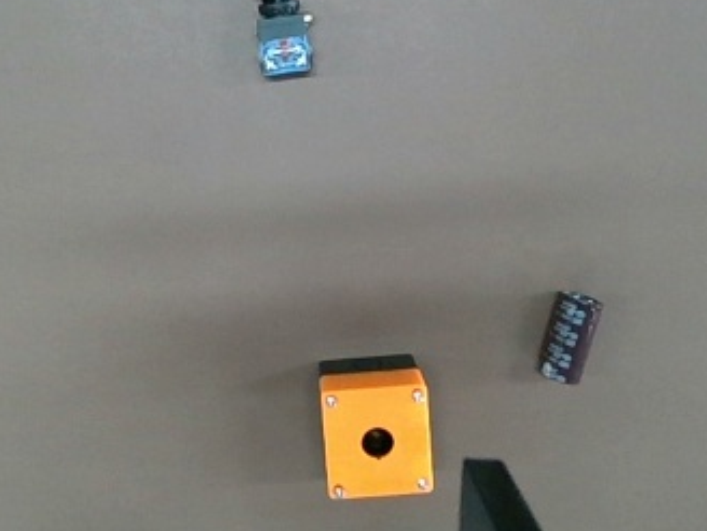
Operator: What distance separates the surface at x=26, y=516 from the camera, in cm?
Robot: 65.0 cm or so.
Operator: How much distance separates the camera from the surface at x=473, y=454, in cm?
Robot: Maybe 66.0 cm.
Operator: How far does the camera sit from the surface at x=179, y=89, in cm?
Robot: Close to 57.9 cm.
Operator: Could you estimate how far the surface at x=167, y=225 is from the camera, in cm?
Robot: Maybe 60.2 cm.
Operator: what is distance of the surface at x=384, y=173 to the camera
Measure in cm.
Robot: I'd say 60.4 cm.
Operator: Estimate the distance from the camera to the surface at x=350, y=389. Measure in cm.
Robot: The surface at x=350, y=389 sits about 57.9 cm away.
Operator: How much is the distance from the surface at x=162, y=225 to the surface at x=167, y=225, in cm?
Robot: My estimate is 0.3 cm.
